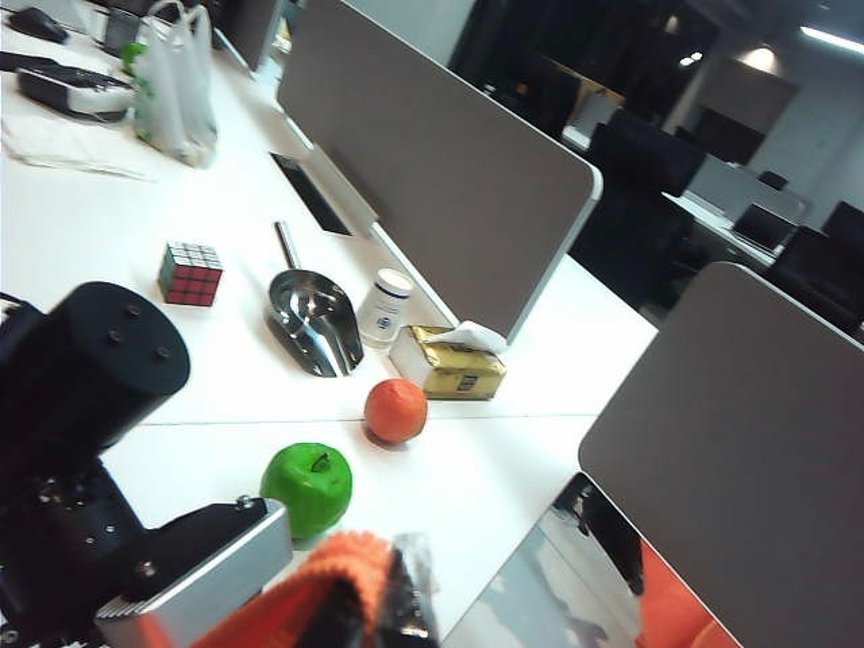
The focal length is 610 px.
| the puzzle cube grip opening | 7.4 centimetres |
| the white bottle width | 5.5 centimetres |
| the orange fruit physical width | 7.2 centimetres |
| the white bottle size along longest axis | 11.7 centimetres |
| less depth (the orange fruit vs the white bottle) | The orange fruit |
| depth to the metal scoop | 81.1 centimetres |
